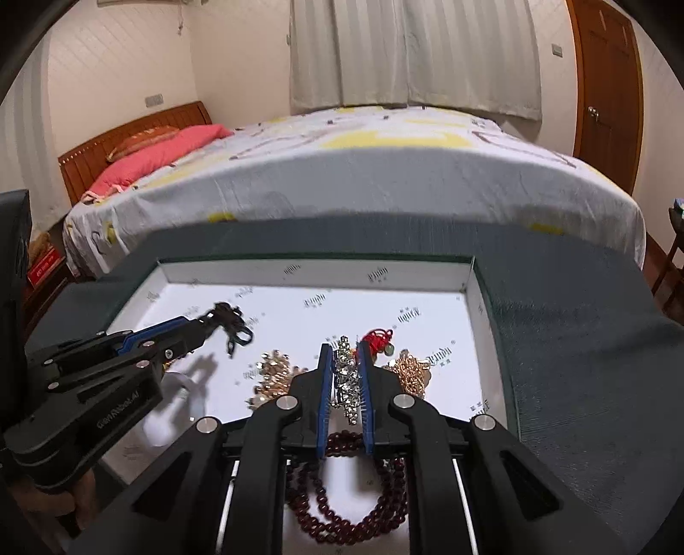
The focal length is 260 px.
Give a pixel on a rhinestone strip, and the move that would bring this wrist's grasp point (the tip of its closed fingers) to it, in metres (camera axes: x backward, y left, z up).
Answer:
[347,384], offset (0.011, 0.000, -0.010)

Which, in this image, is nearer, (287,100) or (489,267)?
(489,267)

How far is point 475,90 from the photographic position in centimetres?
109.6

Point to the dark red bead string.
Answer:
[342, 504]

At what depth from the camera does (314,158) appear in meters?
0.371

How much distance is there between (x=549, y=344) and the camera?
15.0cm

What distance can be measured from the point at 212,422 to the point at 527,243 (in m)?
0.348

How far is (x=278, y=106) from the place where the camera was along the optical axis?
1528mm

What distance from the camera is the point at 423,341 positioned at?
17.2cm

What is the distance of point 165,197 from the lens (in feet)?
1.581

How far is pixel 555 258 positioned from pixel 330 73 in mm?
1735

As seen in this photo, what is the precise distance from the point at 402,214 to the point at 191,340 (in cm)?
31.6

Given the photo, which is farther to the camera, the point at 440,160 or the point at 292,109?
the point at 292,109

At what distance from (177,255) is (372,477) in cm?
39.7

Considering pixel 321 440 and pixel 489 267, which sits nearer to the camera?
pixel 321 440

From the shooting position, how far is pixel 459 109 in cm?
122.3

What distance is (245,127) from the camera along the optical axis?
155.3 centimetres

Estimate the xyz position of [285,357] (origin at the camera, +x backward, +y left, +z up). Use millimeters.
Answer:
(-171, 41, -48)

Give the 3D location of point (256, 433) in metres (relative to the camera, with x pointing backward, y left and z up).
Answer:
(-0.062, 0.025, -0.041)

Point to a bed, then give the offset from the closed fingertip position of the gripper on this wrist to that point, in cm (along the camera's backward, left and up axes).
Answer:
[385,171], offset (-22.0, -5.6, 20.4)
